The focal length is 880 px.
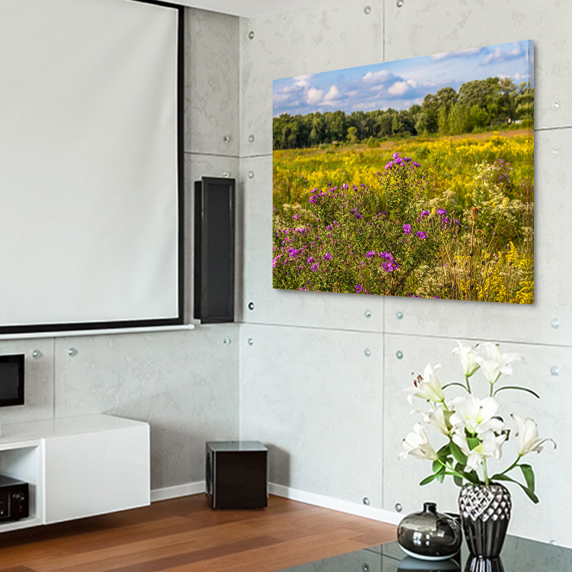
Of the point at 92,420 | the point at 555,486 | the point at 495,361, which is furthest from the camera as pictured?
the point at 92,420

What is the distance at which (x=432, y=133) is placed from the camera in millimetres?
4406

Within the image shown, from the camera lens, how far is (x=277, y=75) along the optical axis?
5316 mm

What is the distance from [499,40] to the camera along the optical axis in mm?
4203

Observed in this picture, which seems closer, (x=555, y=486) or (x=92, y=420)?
(x=555, y=486)

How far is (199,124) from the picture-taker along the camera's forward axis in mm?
5348

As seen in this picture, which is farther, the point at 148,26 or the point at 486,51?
the point at 148,26

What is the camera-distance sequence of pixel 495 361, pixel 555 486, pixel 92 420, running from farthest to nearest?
pixel 92 420 > pixel 555 486 > pixel 495 361

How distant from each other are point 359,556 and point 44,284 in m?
2.59

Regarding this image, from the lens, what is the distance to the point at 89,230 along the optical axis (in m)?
4.84

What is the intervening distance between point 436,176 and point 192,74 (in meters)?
1.76

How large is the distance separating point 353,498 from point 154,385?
1.32m

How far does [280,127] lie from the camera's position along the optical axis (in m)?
5.20

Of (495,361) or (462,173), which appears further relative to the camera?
(462,173)

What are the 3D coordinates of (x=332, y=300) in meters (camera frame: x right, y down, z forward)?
(0.26, 0.08, 5.02)

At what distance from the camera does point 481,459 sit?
234 cm

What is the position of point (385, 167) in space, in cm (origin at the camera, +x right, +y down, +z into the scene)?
(52, -62, 461)

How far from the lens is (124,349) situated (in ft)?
16.5

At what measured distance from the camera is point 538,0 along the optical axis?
13.3 feet

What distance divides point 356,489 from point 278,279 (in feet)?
4.23

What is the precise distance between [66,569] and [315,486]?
165 centimetres

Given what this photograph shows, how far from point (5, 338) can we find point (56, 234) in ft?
2.01

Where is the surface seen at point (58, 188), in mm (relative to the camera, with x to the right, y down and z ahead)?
(-1213, -518, 4707)
